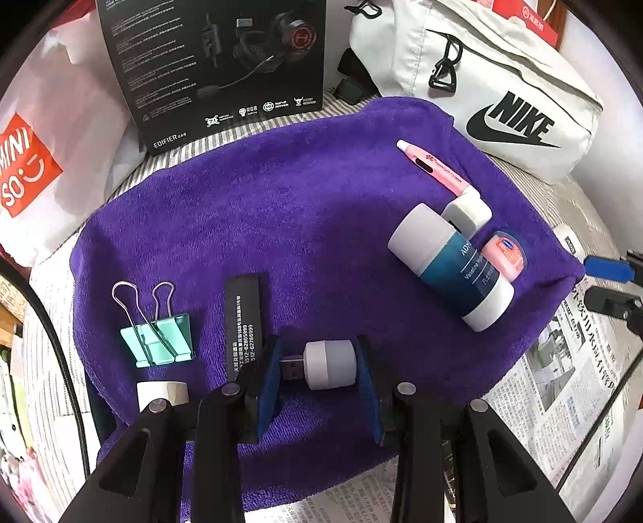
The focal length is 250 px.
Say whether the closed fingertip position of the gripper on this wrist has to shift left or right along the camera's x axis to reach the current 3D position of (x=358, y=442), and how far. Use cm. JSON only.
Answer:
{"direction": "right", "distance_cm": 2.1}

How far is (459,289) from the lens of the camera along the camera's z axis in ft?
0.373

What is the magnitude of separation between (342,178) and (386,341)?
124mm

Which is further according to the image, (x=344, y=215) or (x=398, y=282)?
(x=344, y=215)

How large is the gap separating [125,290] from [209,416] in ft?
0.423

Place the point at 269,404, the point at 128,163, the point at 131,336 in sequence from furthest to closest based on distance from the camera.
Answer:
the point at 128,163
the point at 131,336
the point at 269,404

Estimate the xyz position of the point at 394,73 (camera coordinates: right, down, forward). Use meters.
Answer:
(0.082, -0.218, 0.185)

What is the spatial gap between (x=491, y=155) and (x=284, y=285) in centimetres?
29.8

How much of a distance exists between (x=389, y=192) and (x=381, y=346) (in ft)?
0.379

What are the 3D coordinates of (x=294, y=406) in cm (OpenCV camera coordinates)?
(-1.1, 6.4, 11.2)

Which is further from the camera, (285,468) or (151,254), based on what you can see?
(151,254)

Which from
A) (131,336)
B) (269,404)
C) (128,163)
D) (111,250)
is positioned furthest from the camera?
(128,163)

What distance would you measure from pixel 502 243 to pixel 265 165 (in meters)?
0.183

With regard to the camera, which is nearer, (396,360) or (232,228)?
(396,360)

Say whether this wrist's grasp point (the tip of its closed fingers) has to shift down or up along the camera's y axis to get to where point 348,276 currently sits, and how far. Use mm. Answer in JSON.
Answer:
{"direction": "up", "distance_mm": 37}

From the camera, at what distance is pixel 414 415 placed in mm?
63

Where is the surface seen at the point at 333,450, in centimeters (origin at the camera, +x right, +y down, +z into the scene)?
(0.8, 8.5, 10.1)

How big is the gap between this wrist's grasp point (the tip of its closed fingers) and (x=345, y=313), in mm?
23

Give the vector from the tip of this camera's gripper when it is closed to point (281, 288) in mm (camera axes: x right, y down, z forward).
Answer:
(-21, -30, 10)

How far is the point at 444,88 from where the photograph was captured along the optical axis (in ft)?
0.530

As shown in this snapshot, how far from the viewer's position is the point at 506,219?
0.526 ft

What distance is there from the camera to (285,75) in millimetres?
190

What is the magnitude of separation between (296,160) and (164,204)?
10.7 cm

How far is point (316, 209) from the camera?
6.53 inches

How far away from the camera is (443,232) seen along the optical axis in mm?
117

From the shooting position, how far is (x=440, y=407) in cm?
6.8

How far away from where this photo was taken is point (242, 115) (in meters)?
0.218
